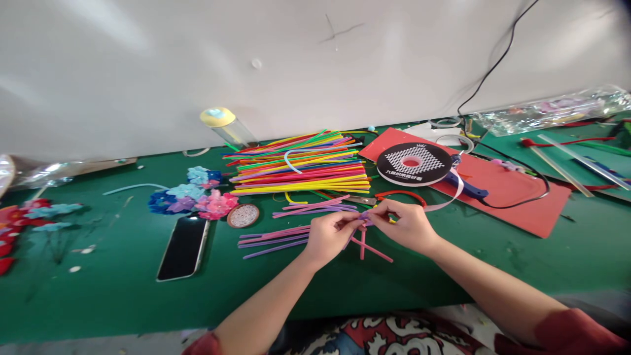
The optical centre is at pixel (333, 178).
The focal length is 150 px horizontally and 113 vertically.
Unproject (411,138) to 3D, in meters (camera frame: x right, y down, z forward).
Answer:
(0.215, -0.144, 0.423)

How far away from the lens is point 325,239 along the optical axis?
0.712 feet

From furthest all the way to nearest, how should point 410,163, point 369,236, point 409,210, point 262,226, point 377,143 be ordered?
point 377,143 → point 410,163 → point 262,226 → point 369,236 → point 409,210

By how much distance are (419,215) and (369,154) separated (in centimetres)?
25.0

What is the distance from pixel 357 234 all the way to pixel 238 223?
262 millimetres

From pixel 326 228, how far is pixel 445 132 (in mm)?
458

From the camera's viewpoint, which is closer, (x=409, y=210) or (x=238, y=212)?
(x=409, y=210)

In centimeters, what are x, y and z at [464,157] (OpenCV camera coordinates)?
(31.6, -6.4, 37.1)

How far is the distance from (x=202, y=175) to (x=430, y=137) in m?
0.60

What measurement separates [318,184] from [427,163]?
0.24 metres

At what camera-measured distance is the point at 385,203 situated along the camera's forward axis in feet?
0.73

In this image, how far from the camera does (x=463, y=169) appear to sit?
14.26 inches

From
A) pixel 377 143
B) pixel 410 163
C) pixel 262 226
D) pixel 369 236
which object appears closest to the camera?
pixel 369 236

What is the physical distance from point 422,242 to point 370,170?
9.08 inches

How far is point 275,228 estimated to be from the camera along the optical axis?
0.33 meters

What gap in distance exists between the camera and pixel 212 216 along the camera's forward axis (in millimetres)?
334

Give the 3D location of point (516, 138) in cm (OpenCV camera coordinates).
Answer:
(46.7, -13.1, 39.2)

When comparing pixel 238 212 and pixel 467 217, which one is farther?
pixel 238 212

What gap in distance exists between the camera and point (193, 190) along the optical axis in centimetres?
35.9

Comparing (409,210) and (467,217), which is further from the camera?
(467,217)

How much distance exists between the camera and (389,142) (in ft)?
1.37

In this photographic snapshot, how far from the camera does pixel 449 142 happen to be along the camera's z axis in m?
0.42

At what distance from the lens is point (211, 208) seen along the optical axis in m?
0.33
